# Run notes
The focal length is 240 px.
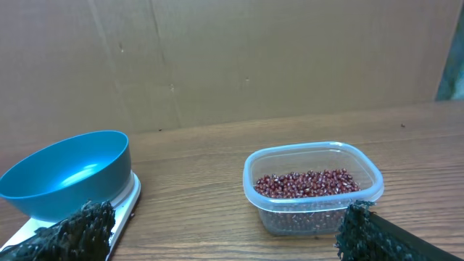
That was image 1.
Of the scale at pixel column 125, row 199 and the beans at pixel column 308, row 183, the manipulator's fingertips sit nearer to the beans.
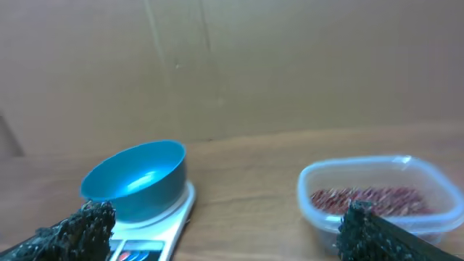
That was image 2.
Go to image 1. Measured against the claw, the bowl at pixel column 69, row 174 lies left.
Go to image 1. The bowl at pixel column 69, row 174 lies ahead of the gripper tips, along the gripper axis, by 10.2 inches.
